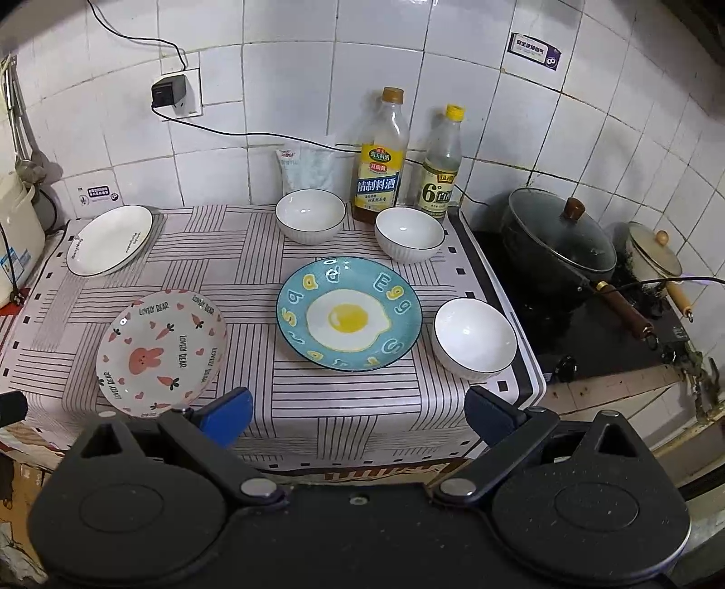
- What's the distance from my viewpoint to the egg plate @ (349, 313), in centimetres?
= 48.5
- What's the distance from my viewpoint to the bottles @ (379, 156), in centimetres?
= 52.2
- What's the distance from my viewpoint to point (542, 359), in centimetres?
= 55.5
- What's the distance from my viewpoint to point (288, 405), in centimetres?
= 39.2
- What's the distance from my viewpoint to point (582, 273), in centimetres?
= 47.8
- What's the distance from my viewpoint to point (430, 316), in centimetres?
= 50.2
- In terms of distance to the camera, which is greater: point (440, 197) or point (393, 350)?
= point (440, 197)
